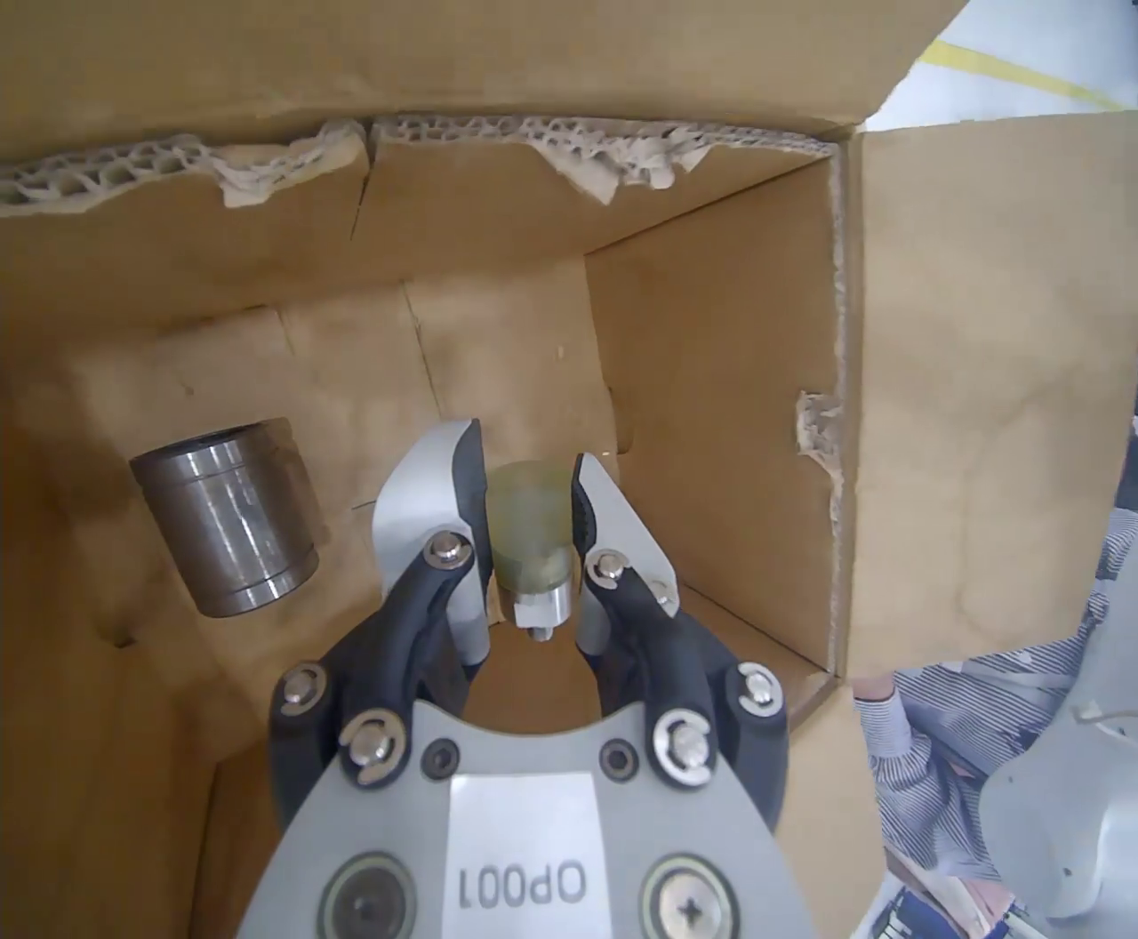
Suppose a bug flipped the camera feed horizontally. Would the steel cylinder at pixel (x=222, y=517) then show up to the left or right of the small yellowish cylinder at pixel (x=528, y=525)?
Right

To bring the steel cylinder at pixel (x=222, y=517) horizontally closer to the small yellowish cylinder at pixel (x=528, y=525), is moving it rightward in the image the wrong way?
No

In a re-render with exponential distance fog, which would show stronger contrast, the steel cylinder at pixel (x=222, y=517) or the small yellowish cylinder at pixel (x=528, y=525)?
The small yellowish cylinder

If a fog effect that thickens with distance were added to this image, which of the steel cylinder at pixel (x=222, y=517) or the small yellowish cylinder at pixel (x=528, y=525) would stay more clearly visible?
The small yellowish cylinder

